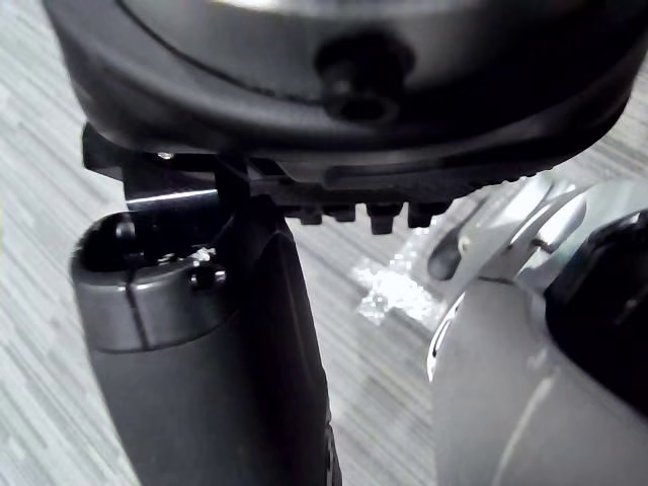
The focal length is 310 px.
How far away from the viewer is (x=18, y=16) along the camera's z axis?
858 millimetres

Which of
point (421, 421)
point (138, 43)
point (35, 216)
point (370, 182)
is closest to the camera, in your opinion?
point (138, 43)

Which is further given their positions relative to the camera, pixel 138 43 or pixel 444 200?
pixel 444 200

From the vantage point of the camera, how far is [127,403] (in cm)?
5.7

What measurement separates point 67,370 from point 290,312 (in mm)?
1009

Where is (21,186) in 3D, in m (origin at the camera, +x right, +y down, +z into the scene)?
(-0.827, -0.163, 0.806)

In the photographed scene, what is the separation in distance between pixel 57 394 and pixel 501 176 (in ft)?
3.611

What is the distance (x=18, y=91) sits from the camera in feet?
2.720

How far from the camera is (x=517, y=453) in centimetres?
11.5

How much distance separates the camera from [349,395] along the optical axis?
620 mm

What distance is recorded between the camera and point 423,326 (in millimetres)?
593

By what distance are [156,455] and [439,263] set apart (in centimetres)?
57.1

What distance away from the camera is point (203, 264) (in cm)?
5.3

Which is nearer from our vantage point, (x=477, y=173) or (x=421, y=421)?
(x=477, y=173)

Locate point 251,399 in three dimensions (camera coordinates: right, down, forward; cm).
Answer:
(-1.6, 3.1, 6.2)

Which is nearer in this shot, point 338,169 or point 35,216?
point 338,169

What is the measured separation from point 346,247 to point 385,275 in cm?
9.7

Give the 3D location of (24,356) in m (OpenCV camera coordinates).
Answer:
(-0.812, 0.291, 0.797)

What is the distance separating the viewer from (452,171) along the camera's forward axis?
69mm

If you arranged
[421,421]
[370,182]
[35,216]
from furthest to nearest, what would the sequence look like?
[35,216]
[421,421]
[370,182]

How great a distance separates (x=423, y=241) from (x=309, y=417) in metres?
0.553

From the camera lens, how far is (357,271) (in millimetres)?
627
